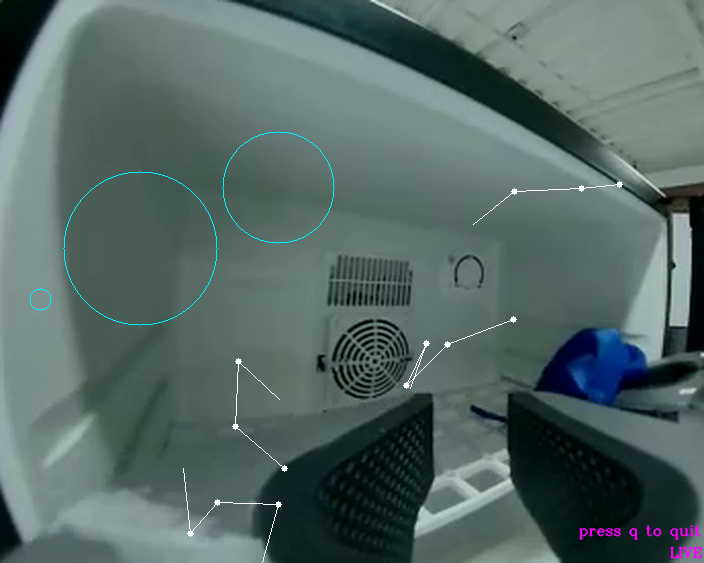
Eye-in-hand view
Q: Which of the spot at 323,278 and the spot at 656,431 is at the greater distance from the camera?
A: I'd go with the spot at 323,278.
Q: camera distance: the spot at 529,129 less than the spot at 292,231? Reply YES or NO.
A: YES.
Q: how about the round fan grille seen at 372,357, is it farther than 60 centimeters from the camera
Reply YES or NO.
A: NO.
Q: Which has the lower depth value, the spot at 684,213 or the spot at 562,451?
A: It looks like the spot at 562,451 is nearer.
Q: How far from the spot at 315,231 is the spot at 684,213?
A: roughly 34.3 centimeters
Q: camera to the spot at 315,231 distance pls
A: The camera is 29.0 centimeters from the spot at 315,231.
